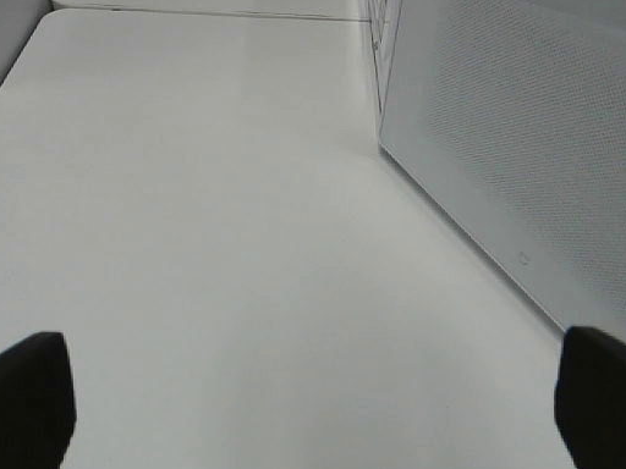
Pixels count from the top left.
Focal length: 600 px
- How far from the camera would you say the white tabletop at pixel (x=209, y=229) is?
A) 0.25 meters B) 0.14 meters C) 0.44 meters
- C
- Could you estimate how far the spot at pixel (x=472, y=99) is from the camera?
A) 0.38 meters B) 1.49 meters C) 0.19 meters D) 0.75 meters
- A
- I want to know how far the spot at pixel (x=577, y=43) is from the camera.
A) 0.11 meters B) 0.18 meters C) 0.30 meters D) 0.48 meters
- C
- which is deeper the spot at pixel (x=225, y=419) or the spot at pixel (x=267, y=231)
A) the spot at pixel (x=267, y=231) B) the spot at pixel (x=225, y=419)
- A
